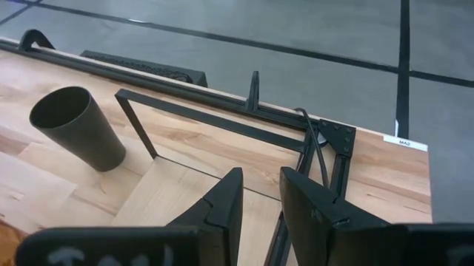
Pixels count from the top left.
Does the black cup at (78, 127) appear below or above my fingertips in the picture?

Above

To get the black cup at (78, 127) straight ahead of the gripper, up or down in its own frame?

Down

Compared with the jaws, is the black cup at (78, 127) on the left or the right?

Left

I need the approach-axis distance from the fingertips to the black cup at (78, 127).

19.4 centimeters

